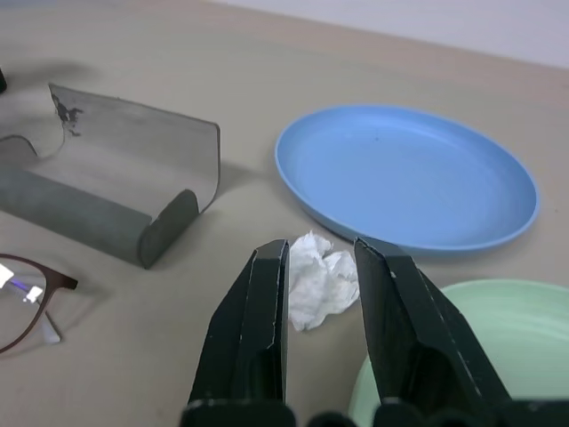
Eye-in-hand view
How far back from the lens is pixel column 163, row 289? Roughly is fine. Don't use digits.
nineteen centimetres
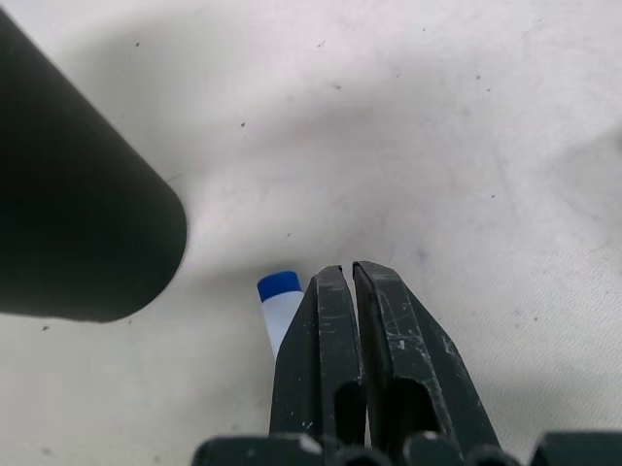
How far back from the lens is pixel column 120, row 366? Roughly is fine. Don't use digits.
thirteen centimetres
